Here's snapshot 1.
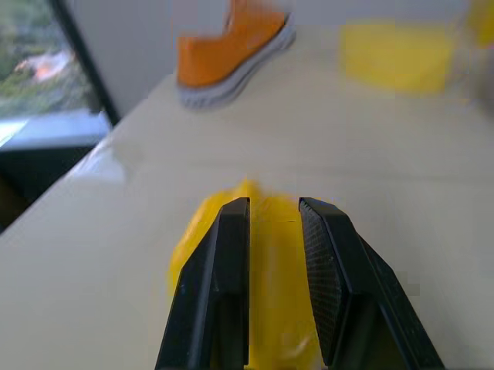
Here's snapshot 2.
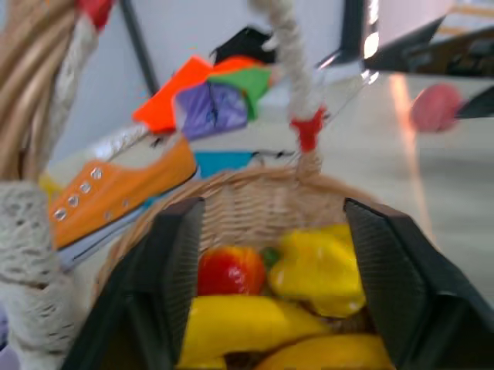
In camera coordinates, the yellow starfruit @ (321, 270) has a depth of 21 centimeters.
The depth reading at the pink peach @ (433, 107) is 43 centimeters.
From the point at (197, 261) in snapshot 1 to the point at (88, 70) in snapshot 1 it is 114 centimeters.
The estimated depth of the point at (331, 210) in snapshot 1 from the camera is 8 centimeters.
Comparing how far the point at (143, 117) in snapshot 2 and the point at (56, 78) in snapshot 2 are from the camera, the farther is the point at (143, 117) in snapshot 2.
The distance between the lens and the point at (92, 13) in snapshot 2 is 7 centimeters.
